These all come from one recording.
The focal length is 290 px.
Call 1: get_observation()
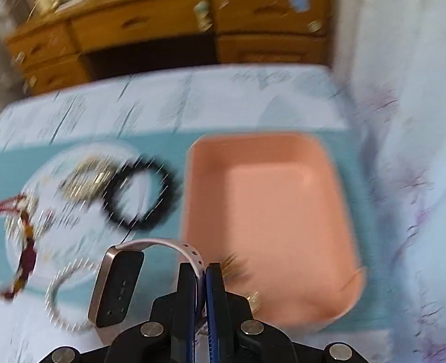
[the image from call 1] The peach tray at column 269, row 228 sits 267 millimeters from the camera.
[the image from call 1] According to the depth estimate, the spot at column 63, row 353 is 58 millimeters from the camera.
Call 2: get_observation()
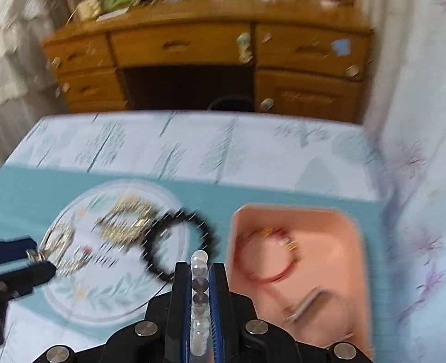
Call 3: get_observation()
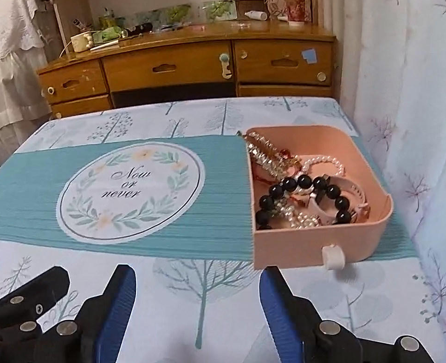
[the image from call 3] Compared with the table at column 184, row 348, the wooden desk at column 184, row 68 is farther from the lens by 769 millimeters.
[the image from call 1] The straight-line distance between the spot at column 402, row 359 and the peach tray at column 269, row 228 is 362 millimeters.
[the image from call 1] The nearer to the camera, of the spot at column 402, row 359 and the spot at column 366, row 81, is the spot at column 402, row 359.
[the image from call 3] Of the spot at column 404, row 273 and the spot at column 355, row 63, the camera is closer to the spot at column 404, row 273.
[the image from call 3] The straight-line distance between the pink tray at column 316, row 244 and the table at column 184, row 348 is 134 millimeters.
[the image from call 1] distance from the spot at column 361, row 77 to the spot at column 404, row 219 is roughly 312 millimeters
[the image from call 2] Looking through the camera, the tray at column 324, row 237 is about 310 millimeters away.
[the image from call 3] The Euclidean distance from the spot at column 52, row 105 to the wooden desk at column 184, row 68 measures 652 millimeters.
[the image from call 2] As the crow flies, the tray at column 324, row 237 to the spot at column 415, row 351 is 243 millimeters.
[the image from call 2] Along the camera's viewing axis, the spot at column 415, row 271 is 466 millimeters out.
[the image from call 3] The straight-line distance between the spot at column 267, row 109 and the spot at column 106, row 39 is 1099 millimeters.
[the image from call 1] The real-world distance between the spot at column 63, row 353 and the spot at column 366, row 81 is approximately 669 millimeters.
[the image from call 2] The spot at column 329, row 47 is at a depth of 733 millimeters.
